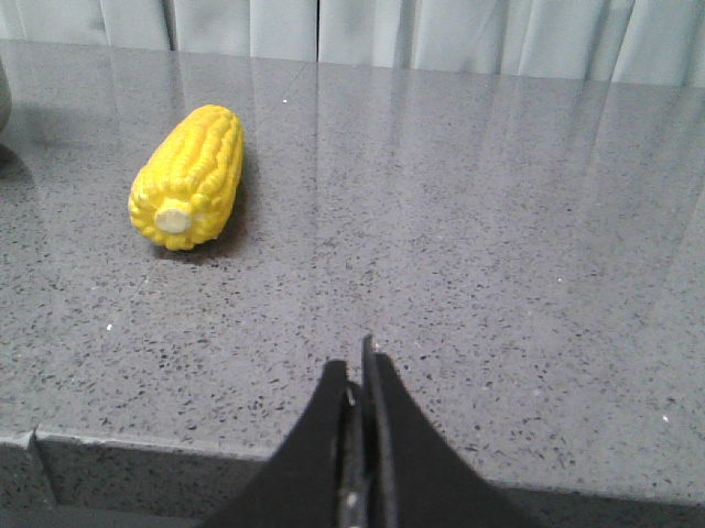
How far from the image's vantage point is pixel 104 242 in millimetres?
297

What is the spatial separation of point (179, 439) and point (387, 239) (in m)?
0.169

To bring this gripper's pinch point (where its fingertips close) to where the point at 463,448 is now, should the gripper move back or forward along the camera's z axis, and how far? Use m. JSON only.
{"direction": "forward", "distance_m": 0.075}

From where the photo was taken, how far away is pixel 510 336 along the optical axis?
0.807 ft

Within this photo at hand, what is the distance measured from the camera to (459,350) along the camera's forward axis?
236 millimetres

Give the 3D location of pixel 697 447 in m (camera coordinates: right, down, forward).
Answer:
(0.126, 0.071, 0.198)

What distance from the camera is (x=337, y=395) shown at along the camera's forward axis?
95 mm

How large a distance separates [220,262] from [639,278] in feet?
0.737

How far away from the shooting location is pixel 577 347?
24.2 cm

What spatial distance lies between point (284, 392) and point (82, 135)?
33.2 cm

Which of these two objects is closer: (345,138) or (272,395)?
(272,395)

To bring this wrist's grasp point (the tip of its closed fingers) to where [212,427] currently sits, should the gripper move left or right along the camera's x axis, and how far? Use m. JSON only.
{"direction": "left", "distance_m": 0.052}

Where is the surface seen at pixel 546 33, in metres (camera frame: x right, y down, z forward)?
(0.252, -0.278, 0.699)

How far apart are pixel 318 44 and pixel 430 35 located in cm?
14.6

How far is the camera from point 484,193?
384 mm

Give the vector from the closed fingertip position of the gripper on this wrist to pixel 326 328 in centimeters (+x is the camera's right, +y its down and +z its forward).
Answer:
(-1.3, 0.3, 12.7)

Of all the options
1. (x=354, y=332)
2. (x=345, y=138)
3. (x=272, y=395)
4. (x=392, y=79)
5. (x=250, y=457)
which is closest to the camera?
(x=250, y=457)

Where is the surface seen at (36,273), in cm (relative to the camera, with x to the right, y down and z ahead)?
(-15.3, 1.1, 26.9)

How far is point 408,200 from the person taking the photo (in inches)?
14.39

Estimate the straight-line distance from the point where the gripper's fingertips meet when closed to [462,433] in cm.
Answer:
9.5

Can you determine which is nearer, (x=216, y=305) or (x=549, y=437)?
(x=549, y=437)

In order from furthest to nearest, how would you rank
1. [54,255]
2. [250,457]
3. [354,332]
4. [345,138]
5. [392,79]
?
[392,79]
[345,138]
[54,255]
[354,332]
[250,457]

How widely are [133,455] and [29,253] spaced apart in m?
0.151

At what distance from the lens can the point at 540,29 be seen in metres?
0.696

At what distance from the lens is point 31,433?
0.610ft

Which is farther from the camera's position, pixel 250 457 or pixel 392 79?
pixel 392 79

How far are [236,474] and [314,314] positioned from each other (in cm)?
8.4
